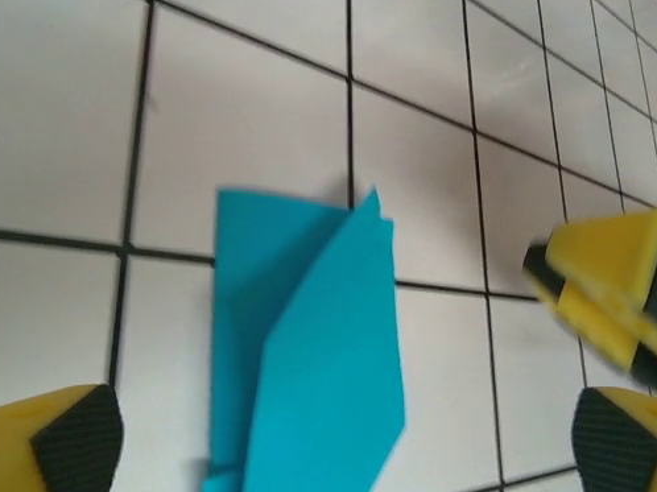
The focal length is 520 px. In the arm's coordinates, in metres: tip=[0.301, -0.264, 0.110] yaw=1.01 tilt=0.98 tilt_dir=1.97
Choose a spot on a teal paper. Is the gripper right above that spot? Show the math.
Teal paper: pixel (308, 385)
Where the gripper would land: (141, 394)
Error right in the image ≈ 0.062 m
Error up in the image ≈ 0.002 m
Image right, in the arm's axes = (cos(yaw), sin(yaw)) = (cos(1.01), sin(1.01)) = (0.532, 0.847)
Image up, in the arm's axes = (-sin(yaw), cos(yaw)) = (-0.847, 0.532)
Move = error right × image right + error up × image up = 0.062 × (0.532, 0.847) + 0.002 × (-0.847, 0.532) = (0.031, 0.054) m
New position = tip + move = (0.301, -0.264) + (0.031, 0.054) = (0.332, -0.210) m
Length of the move = √(0.031² + 0.054²) = 0.062 m
Lined up (within 0.02 m)? 0.062 ≥ 0.02, so no
